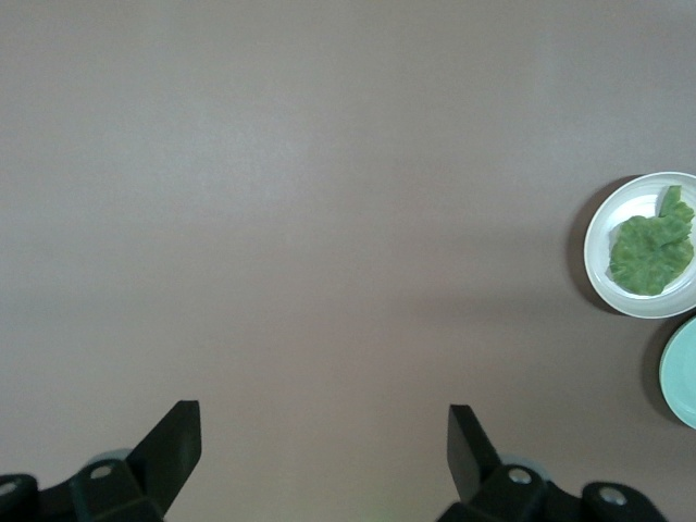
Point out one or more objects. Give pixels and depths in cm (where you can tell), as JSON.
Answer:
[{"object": "empty mint-green plate", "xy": [683, 376]}, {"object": "beige plate", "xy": [605, 234], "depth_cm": 57.0}, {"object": "wrinkled green lettuce", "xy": [650, 252], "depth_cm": 56.9}]

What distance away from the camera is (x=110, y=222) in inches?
24.12

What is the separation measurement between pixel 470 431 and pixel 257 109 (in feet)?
1.797

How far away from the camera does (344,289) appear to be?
61.5cm

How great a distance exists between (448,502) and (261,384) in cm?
35.1

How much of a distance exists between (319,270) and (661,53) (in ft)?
1.754

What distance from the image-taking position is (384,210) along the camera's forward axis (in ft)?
1.944

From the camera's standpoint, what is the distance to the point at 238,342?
0.635m

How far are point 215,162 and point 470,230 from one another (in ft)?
1.215

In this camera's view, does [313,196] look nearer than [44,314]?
Yes

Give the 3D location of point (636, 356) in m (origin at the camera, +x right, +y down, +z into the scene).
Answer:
(0.418, 0.133, 0.612)

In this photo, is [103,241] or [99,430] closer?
[103,241]

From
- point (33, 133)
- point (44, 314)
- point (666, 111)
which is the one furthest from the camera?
point (44, 314)

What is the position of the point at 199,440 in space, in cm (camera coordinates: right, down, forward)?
(-5.5, 6.3, 15.2)

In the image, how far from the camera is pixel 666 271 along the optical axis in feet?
1.879

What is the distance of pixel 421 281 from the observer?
1.993 feet

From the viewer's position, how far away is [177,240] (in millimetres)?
613

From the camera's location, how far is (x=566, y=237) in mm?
588
